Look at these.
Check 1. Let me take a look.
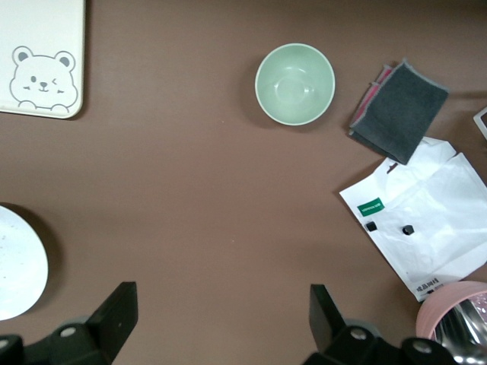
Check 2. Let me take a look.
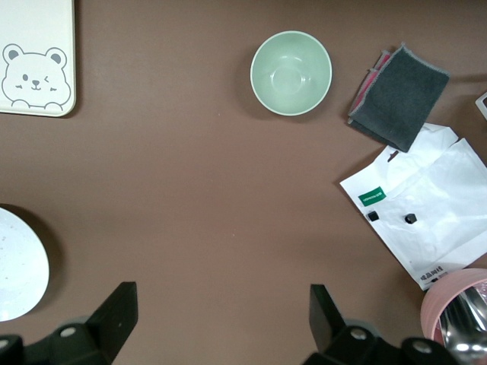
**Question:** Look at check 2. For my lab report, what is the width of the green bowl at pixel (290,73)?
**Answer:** about 4.8 inches

